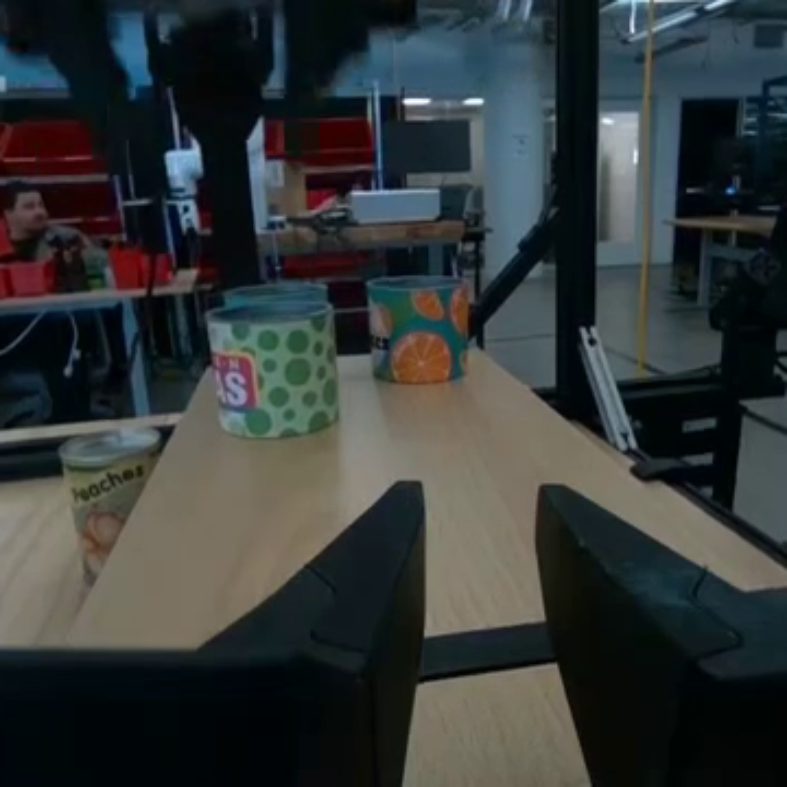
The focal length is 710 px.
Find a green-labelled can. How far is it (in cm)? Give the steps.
Location: (272, 337)
Edges: (215, 376), (334, 362)
Size in pixels = sqrt((334 - 215)^2 + (376 - 362)^2) = 120 px
Physical size: about 5.9 cm
Distance = focal length * physical size / size in pixels = 710 * 5.9 / 120 = 34.9 cm
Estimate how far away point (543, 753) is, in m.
0.148
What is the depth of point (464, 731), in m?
0.155
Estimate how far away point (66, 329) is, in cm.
307.1
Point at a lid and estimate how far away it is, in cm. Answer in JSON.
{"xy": [90, 451], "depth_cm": 49.2}
